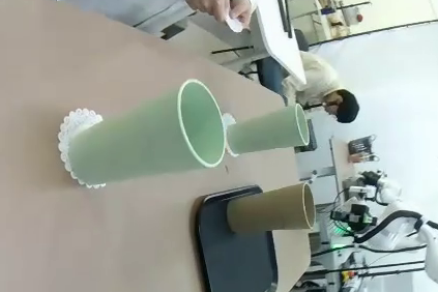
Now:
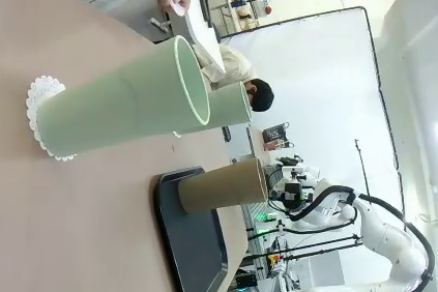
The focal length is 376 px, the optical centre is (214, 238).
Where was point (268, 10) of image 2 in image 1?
[360, 18]
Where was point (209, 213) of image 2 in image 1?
[263, 233]
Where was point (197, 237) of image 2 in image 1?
[245, 256]
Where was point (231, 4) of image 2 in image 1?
[321, 11]
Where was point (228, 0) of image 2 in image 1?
[318, 7]
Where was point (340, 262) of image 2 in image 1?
[412, 285]
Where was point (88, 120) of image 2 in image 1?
[108, 158]
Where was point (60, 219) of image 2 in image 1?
[85, 242]
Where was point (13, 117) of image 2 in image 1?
[44, 150]
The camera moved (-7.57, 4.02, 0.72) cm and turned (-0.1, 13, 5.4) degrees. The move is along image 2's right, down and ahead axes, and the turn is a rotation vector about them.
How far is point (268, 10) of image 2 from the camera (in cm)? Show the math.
Same point in image 1: (360, 18)
Lens distortion: too large to triangulate
Estimated depth ≈ 386.5 cm
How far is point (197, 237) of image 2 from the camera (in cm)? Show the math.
Same point in image 1: (245, 256)
Lens distortion: small
Corrected for the turn = (245, 256) rotated by (0.1, -13, -5.4) degrees = (161, 256)
Shift in x = 161 - 197 = -36 px
Pixels from centre = 161 - 214 = -53 px
Depth = (focal length × move right - pixels from centre × move ahead) / shift = (376 × (-7.57) - (-53) × 0.72) / (-36) = (-2846.32 - (-38.16)) / (-36) = -2808.16 / (-36) = 78.0 cm
